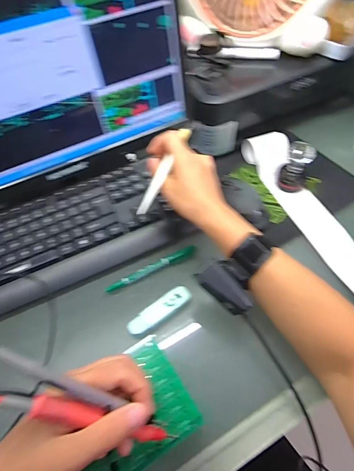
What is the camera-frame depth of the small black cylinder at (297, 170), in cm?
49.5
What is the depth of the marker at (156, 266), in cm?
42.9
